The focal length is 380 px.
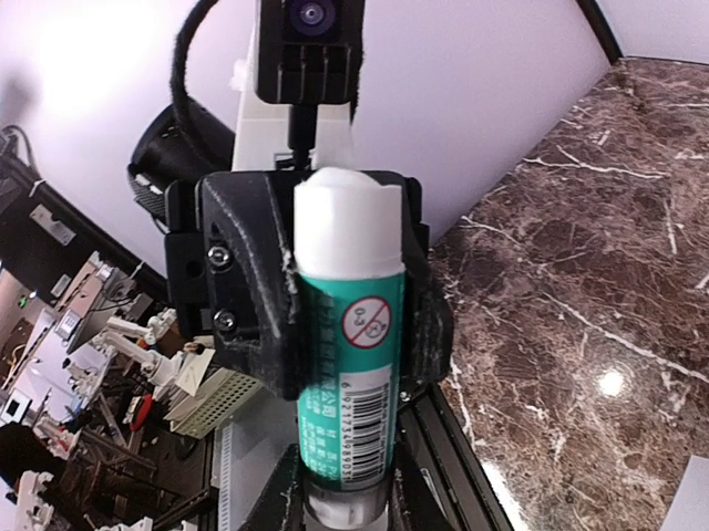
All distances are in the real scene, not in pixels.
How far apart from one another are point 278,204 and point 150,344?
123.8cm

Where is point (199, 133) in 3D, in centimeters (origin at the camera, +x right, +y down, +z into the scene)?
(-7.6, -7.0, 18.3)

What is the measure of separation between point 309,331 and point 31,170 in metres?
0.733

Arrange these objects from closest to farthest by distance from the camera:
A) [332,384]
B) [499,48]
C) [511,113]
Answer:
[332,384] → [499,48] → [511,113]

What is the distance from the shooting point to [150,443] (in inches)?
122.61

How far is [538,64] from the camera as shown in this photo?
59.3cm

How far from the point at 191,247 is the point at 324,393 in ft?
0.268

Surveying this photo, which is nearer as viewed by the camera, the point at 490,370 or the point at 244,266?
the point at 244,266

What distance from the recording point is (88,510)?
5.600 feet

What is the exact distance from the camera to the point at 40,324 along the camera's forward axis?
10.069ft

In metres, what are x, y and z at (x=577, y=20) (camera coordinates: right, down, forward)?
(0.481, -0.507, 0.566)

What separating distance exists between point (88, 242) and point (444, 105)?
68.3cm

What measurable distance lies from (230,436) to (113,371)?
3207 millimetres

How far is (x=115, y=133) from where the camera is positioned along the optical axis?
0.530m

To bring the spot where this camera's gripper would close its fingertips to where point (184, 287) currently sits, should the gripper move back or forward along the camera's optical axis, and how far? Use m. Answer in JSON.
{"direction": "forward", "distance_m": 0.037}

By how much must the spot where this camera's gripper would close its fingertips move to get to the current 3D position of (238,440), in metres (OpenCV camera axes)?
(-0.220, 0.311, 0.619)

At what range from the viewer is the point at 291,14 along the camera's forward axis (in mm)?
106

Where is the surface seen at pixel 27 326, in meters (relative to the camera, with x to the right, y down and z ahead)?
(-3.818, 0.729, 3.430)

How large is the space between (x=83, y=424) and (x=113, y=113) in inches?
127.17

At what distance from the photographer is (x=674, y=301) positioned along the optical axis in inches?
11.33

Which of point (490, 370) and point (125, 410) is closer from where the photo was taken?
point (490, 370)

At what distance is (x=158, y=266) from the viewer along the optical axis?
651mm

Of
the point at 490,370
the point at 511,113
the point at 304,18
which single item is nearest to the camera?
the point at 304,18

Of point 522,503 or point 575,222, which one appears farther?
point 575,222

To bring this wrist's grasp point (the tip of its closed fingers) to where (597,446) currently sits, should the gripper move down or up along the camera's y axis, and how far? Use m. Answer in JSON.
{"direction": "down", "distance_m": 0.116}

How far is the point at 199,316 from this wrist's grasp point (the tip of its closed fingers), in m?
0.079

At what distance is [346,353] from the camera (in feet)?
0.232
